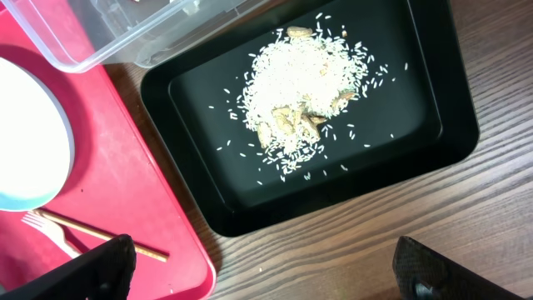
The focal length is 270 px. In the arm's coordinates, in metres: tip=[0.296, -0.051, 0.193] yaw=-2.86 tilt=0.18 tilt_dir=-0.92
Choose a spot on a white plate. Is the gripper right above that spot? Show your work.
White plate: at (36, 130)
Where the gripper would land: (277, 133)
Offset right in the image ≈ -0.276 m
Offset up in the image ≈ -0.001 m
Image right, in the arm's axes = (cos(yaw), sin(yaw)) = (cos(-2.86), sin(-2.86)) = (-0.961, -0.278)
Image up, in the arm's axes = (-sin(yaw), cos(yaw)) = (0.278, -0.961)
Move = offset right · image right + offset up · image up = -0.276 · (-0.961, -0.278) + (-0.001) · (0.278, -0.961) = (0.265, 0.078) m
Goal = tip + move = (0.296, -0.051) + (0.265, 0.078) = (0.561, 0.027) m
Distance to move = √(0.265² + 0.078²) = 0.276 m
Lined up (within 0.02 m)? 0.276 ≥ 0.02, so no
